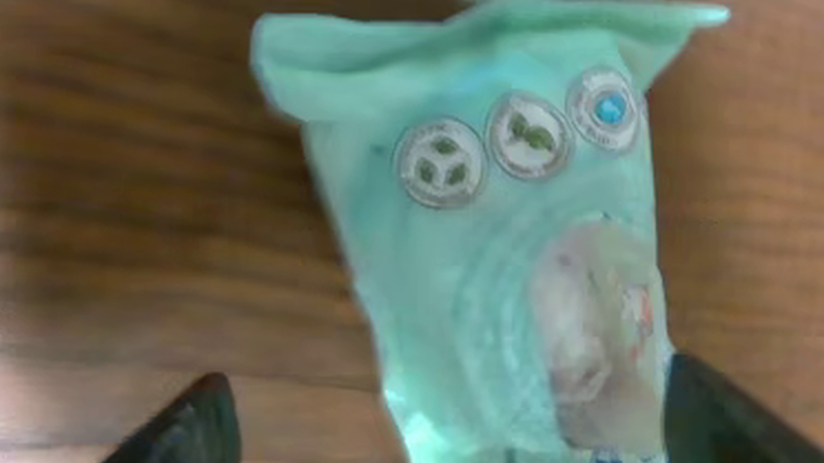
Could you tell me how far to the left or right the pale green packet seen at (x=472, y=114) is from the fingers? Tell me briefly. About 0.6cm to the right, I think.
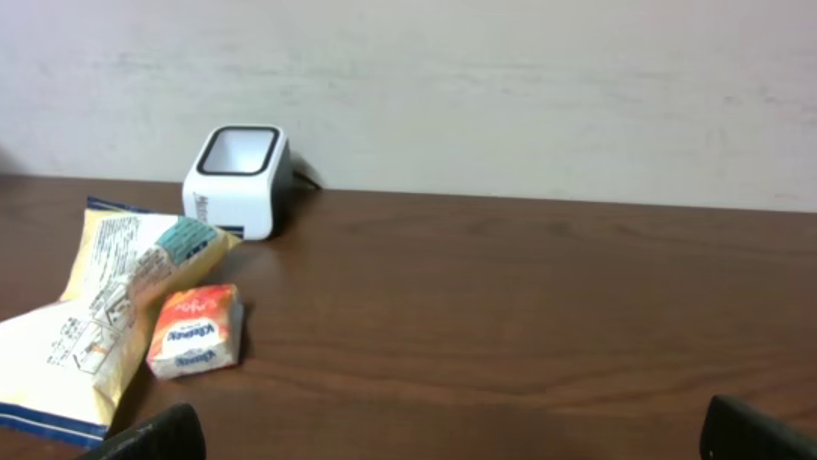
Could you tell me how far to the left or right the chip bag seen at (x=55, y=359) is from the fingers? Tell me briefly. About 22.7cm to the left, I think.
